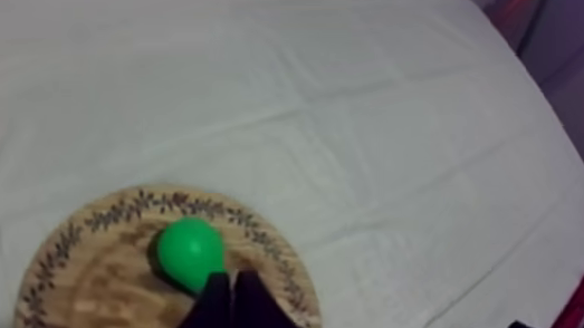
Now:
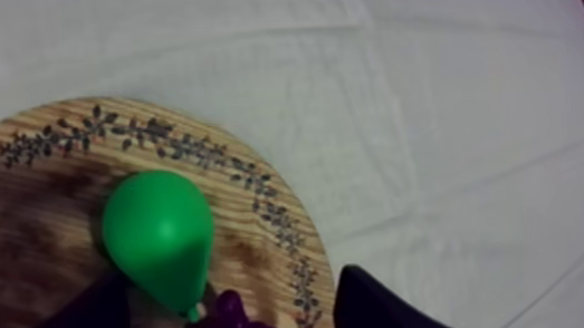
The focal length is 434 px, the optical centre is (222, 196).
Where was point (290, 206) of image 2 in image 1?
[268, 231]
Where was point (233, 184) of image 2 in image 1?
[230, 223]
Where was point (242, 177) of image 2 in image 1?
[235, 218]
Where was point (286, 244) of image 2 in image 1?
[271, 254]
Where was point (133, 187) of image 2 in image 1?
[172, 231]
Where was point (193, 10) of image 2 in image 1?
[185, 122]
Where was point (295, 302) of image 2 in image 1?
[284, 290]
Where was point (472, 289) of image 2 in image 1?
[423, 268]
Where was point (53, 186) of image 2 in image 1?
[122, 240]
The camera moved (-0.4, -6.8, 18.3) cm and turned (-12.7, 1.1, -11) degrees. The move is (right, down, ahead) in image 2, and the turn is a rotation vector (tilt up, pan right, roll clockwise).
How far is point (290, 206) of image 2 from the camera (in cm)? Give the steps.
Same point in image 1: (268, 231)
Lens distortion: small
Without the rotation = (268, 231) rotated by (12.7, -1.1, 11) degrees = (262, 142)
Disparity in y = 142 - 206 = -64 px
Pixels from centre = 142 - 196 = -54 px
Depth = (focal length * move down - pixels from centre * move ahead) / disparity = (434 * (-6.8) - (-54) * 18.3) / (-64) = (-2951.2 - (-988.2)) / (-64) = -1963 / (-64) = 30.7 cm
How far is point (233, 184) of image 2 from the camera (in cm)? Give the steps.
Same point in image 1: (230, 223)
Lens distortion: small
Without the rotation = (230, 223) rotated by (12.7, -1.1, 11) degrees = (226, 127)
Disparity in y = 127 - 184 = -57 px
Pixels from centre = 127 - 196 = -69 px
Depth = (focal length * move down - pixels from centre * move ahead) / disparity = (434 * (-6.8) - (-69) * 18.3) / (-57) = (-2951.2 - (-1262.7)) / (-57) = -1688.5 / (-57) = 29.6 cm
